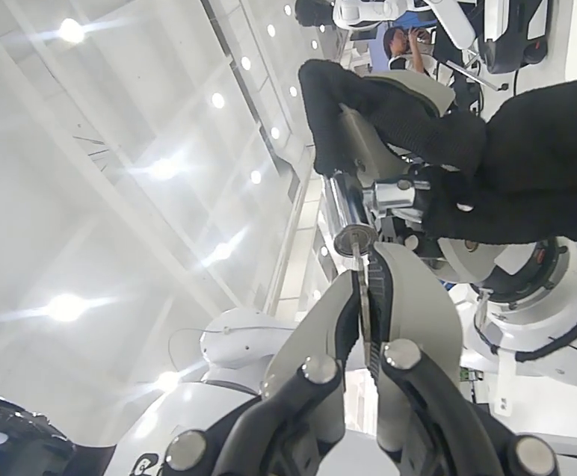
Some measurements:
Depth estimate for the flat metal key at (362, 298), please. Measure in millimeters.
110 millimeters.
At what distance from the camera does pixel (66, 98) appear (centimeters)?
353.5 centimeters.
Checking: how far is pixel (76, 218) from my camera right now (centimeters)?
347.2 centimeters.
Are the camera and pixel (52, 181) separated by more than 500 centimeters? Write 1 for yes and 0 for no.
0
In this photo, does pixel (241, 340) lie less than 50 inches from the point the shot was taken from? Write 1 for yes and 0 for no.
1
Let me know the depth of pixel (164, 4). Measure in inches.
173.8 inches.
